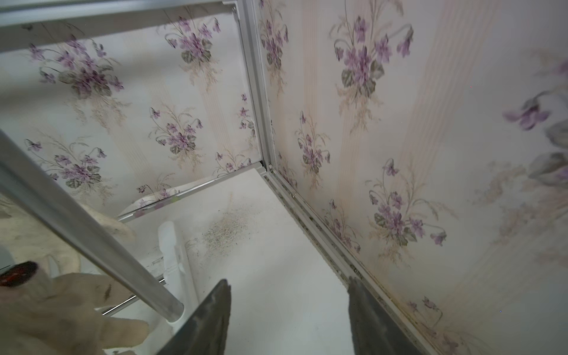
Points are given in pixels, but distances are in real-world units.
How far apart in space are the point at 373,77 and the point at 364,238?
0.868 feet

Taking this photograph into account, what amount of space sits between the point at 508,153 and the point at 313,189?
349 mm

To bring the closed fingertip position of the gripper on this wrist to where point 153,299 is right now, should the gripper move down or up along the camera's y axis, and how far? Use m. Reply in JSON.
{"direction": "down", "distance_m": 0.084}

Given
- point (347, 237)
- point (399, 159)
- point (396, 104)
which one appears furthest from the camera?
point (347, 237)

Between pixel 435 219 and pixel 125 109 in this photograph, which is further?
pixel 125 109

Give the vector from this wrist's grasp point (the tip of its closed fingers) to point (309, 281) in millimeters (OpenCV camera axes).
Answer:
(40, 119, 251)

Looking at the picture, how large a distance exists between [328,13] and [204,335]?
0.341 metres

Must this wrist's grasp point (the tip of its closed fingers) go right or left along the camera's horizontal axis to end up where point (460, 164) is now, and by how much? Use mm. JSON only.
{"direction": "right", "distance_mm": 174}

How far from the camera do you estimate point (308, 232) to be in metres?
0.441

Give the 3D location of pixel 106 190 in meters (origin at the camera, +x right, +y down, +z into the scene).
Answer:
(-0.442, 0.033, 0.490)

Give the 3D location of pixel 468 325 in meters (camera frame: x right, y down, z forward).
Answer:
(0.233, 0.178, 0.254)

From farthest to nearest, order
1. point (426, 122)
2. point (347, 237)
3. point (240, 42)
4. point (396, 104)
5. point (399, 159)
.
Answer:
point (240, 42) > point (347, 237) > point (399, 159) > point (396, 104) > point (426, 122)

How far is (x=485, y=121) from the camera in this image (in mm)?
172

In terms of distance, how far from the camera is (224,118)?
0.544m

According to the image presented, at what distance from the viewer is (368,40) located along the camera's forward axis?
0.778 ft

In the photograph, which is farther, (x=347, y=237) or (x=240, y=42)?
(x=240, y=42)

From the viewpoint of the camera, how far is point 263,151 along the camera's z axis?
626 mm

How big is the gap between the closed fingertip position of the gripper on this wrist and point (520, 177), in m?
0.212

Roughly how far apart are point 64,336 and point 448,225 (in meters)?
0.395

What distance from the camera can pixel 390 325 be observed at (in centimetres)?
6.7

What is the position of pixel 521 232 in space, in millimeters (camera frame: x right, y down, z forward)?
(210, 47, 177)

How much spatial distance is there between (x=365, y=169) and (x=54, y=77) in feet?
1.869

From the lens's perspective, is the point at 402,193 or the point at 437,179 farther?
the point at 402,193

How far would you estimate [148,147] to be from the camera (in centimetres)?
49.2

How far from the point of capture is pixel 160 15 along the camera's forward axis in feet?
1.265

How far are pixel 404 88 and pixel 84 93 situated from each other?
0.557 meters

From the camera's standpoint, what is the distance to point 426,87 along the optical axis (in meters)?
0.202
